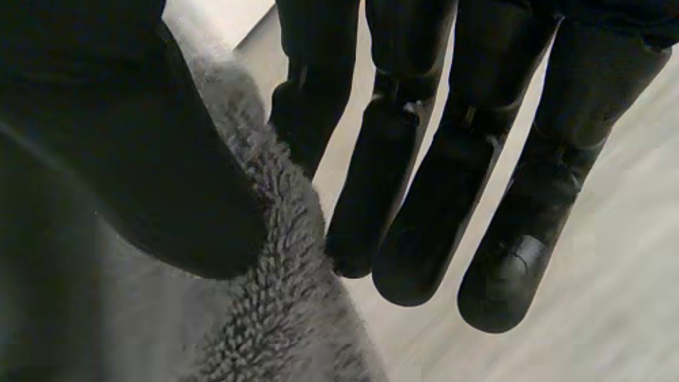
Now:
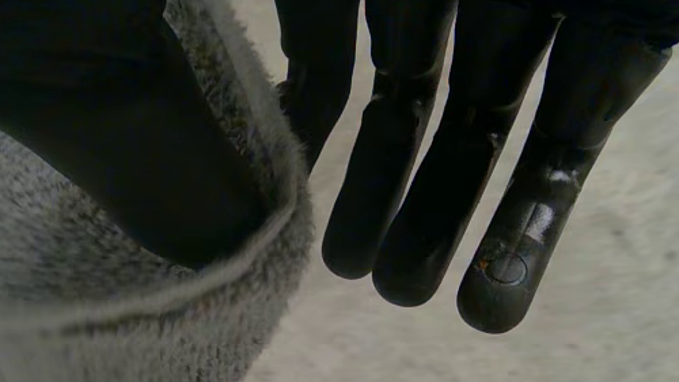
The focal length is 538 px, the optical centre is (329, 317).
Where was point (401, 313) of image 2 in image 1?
out of view
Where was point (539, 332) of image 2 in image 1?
out of view
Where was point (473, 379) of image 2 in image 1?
out of view
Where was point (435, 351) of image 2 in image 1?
out of view
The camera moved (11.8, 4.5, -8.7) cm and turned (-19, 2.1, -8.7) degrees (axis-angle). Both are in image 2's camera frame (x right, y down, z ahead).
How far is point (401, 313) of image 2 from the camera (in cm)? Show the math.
Same point in image 1: out of view, so can't triangulate
Depth by eye ≈ 72.1 cm
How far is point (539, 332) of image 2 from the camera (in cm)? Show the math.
Same point in image 1: out of view, so can't triangulate
Depth by eye ≈ 66.5 cm
